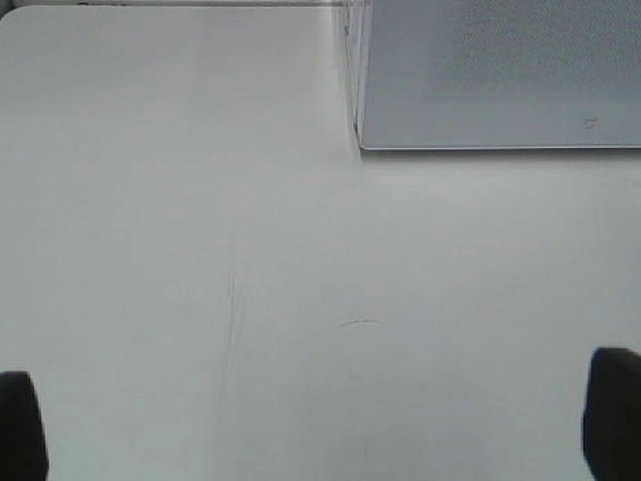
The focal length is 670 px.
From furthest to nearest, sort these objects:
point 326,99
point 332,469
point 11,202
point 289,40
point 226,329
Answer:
point 289,40
point 326,99
point 11,202
point 226,329
point 332,469

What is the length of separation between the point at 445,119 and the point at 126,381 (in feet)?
0.973

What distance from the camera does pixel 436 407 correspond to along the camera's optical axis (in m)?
0.399

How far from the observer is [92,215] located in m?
0.507

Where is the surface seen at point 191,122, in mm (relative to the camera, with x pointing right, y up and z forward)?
(-112, 102, 585)

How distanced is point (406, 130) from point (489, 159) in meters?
0.080

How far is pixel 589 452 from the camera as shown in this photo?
0.121 meters

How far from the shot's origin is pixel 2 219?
50.3 cm

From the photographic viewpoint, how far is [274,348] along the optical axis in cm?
42.6

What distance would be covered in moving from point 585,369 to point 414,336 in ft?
0.345

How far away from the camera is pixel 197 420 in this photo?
1.288 feet

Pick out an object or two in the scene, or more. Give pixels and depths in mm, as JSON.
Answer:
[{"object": "microwave", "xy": [554, 41], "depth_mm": 470}]

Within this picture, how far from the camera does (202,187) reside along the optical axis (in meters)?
0.528

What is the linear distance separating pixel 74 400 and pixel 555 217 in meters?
0.355

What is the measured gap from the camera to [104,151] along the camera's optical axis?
557 mm

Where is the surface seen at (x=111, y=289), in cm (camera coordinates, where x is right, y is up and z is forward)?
(-14.1, -3.3, 45.8)

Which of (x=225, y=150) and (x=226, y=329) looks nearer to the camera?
(x=226, y=329)

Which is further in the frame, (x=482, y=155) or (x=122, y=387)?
(x=482, y=155)
